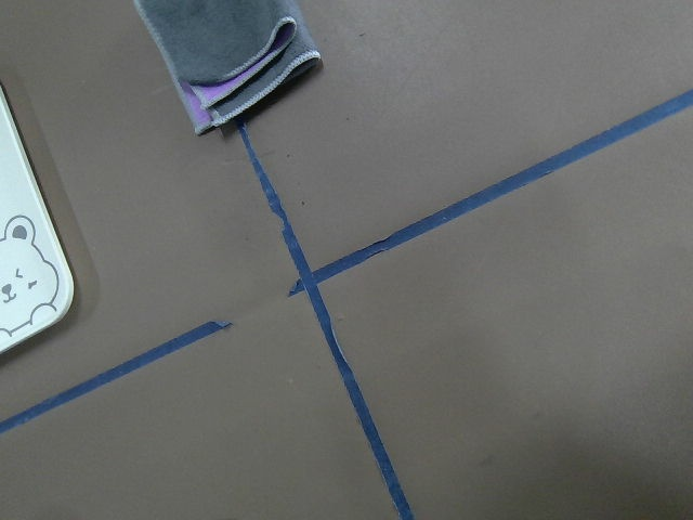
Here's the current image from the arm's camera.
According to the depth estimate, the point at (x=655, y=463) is 33 centimetres from the camera.
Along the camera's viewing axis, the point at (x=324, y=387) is 38 centimetres out.
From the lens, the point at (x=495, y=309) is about 36 centimetres away.
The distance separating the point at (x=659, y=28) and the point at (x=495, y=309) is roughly 22 centimetres.
